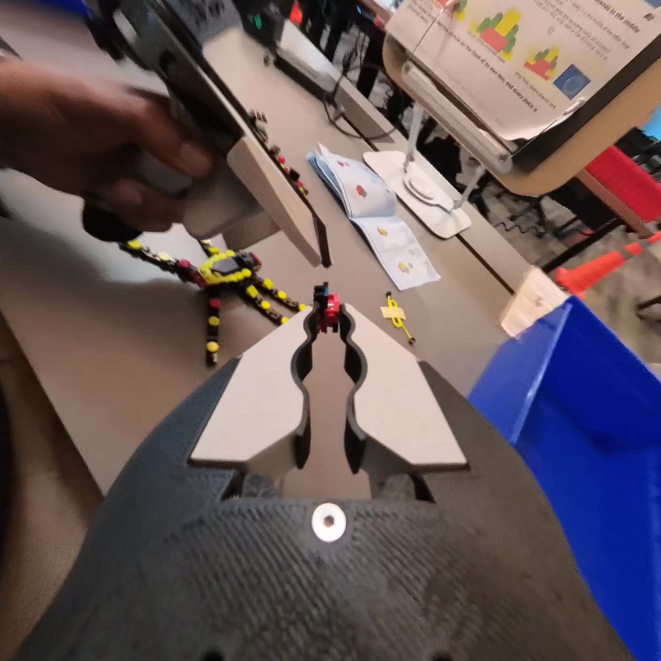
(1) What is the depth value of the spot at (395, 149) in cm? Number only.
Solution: 61.4
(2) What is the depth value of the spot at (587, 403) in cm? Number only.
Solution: 36.6
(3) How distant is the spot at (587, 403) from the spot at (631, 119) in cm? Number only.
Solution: 34.7
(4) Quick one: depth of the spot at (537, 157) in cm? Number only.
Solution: 36.3
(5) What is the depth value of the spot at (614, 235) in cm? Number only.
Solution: 465.9
